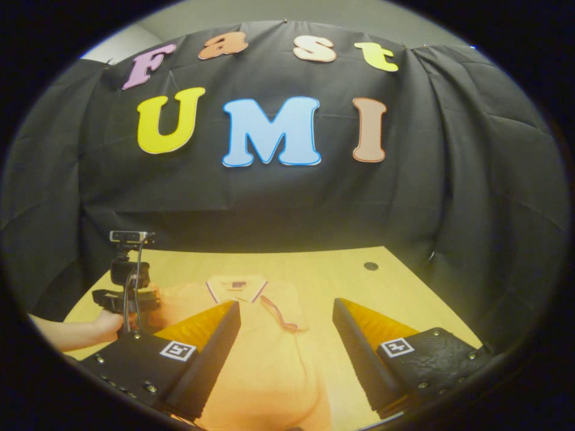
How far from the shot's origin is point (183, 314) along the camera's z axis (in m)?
0.337

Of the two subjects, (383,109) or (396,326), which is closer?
(396,326)

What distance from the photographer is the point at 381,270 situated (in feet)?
1.839

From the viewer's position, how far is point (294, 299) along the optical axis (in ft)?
1.451

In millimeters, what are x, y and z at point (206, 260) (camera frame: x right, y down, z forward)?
(-284, 179, 614)

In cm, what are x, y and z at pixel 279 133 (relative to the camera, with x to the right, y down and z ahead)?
(-2.7, -32.0, 59.9)

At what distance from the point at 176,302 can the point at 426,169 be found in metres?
1.061

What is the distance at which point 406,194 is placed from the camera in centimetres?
68.8

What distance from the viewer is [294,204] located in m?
0.671

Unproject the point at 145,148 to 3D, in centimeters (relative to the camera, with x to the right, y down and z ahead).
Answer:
(-54.4, -29.8, 53.9)

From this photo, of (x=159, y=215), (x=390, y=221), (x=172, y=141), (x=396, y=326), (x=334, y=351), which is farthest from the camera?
(x=390, y=221)

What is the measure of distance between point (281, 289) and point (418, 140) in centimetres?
84.9

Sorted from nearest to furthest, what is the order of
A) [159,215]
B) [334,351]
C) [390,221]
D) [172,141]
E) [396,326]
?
1. [396,326]
2. [334,351]
3. [172,141]
4. [159,215]
5. [390,221]

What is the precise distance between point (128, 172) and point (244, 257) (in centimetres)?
62.4

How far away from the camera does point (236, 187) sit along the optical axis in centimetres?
63.5

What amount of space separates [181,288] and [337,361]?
0.443 meters

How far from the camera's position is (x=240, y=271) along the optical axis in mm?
566

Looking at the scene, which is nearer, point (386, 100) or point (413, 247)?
point (386, 100)

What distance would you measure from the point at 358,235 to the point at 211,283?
579 millimetres

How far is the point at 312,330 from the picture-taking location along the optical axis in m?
0.339

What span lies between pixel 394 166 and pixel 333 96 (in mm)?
392

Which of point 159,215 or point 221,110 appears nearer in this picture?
point 221,110

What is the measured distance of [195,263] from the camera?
586 mm
